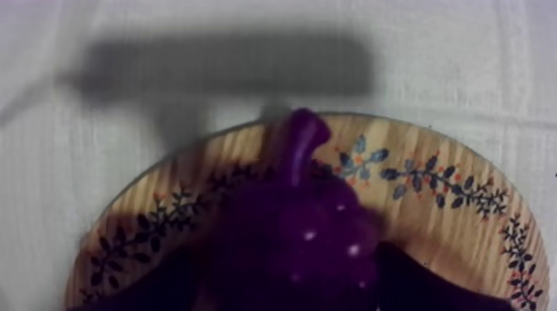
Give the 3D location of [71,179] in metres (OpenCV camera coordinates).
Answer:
(-0.119, 0.012, 0.156)

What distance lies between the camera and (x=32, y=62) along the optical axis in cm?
15.2

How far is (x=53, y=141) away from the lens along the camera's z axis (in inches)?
6.09

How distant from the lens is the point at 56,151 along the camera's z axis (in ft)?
0.509

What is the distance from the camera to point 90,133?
0.508 feet

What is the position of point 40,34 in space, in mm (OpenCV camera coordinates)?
(-151, -79, 151)

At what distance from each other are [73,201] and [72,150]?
1.17 inches

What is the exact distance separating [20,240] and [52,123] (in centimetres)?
8.6

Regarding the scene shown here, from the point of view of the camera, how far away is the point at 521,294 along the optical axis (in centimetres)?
14.7

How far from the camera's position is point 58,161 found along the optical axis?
15.5cm

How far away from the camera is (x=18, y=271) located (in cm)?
16.1

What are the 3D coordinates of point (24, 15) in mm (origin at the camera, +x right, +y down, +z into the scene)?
(-172, -98, 150)

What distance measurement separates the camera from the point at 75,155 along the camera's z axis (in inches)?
6.13

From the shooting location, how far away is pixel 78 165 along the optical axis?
0.156m
